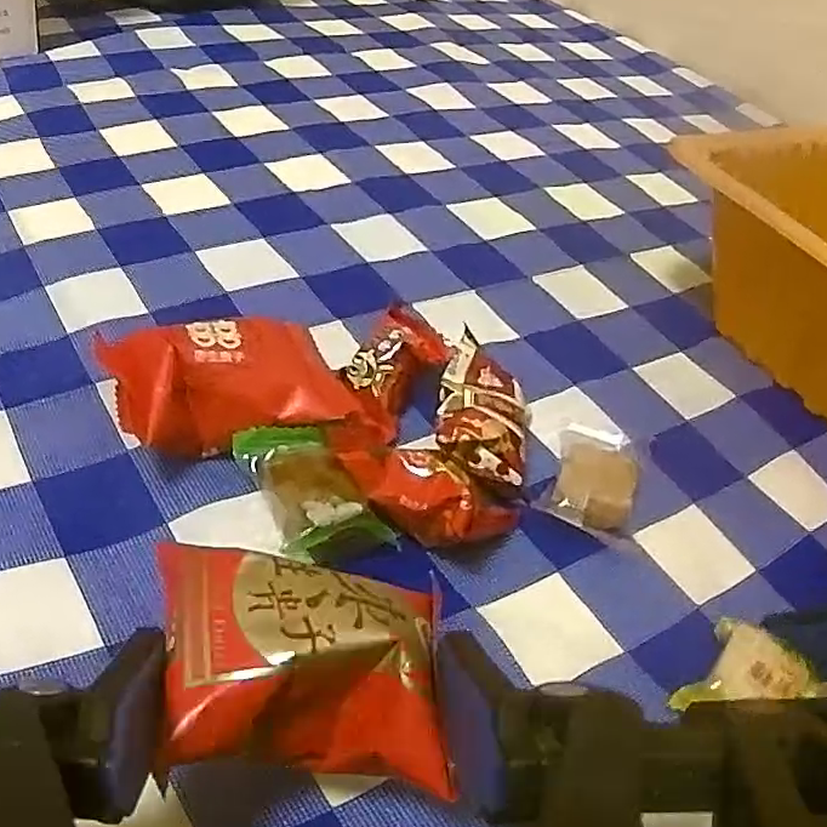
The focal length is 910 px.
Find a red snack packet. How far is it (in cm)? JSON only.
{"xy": [301, 666], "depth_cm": 13.7}
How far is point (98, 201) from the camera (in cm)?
34.2
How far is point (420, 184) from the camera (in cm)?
37.5
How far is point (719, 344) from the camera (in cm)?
31.3
